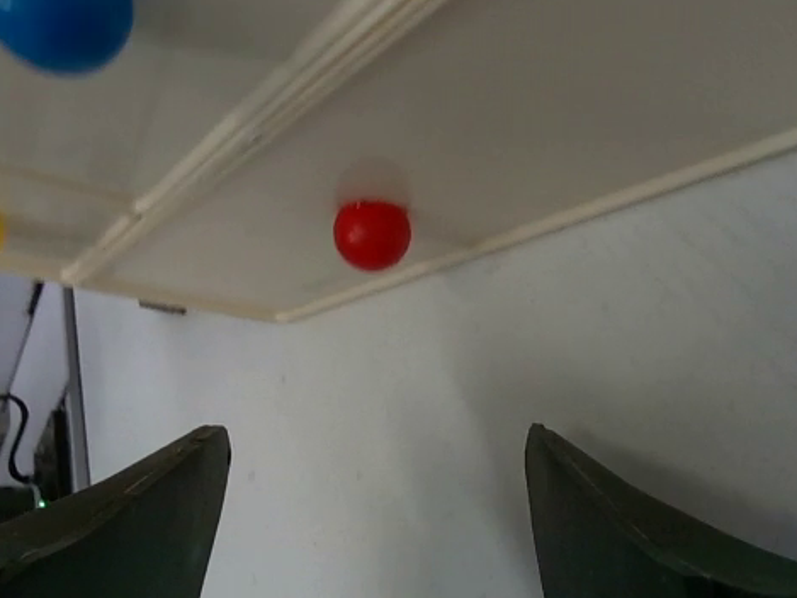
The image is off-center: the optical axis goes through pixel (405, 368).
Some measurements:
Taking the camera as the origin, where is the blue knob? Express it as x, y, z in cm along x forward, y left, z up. (8.3, 4.4, 4.6)
